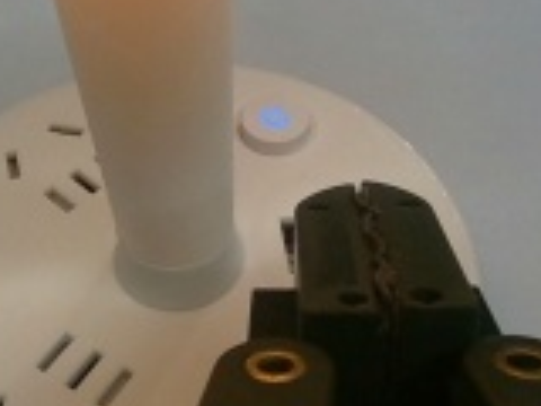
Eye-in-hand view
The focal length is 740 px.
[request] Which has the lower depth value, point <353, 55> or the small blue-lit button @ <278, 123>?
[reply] small blue-lit button @ <278, 123>
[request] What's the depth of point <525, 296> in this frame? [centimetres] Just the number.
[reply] 17.2
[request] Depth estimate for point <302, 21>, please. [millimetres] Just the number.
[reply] 236
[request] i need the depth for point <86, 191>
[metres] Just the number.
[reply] 0.149
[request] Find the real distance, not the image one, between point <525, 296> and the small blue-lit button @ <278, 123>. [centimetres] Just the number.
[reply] 7.2
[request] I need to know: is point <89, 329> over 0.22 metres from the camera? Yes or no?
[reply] no
